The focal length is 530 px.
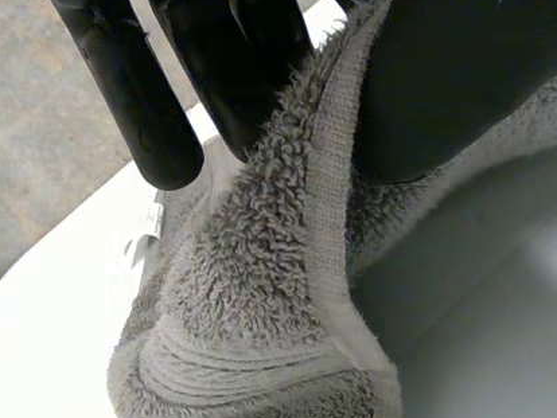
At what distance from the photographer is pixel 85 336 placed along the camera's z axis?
1.336 feet

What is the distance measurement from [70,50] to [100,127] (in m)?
0.096

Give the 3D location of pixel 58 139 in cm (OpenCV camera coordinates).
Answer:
(-26.5, -8.6, 65.5)

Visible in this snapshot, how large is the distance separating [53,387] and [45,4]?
0.424 metres

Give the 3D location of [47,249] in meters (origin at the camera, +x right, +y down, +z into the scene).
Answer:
(-0.269, 0.046, 0.646)

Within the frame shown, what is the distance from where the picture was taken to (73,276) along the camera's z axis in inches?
20.41

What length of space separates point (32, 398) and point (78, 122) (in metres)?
0.360

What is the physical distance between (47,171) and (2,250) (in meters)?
0.118

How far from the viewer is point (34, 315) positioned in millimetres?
514

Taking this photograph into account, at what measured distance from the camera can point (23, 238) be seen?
69.1cm

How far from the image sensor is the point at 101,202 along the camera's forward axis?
2.091 feet

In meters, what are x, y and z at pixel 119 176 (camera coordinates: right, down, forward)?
(-0.196, -0.041, 0.671)

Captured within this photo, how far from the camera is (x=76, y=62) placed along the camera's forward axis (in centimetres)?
62.7

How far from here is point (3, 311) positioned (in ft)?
1.914

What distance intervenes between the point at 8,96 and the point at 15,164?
0.083m

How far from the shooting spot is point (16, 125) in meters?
0.638

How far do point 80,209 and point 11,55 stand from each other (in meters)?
0.195

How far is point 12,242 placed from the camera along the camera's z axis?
68.9 cm
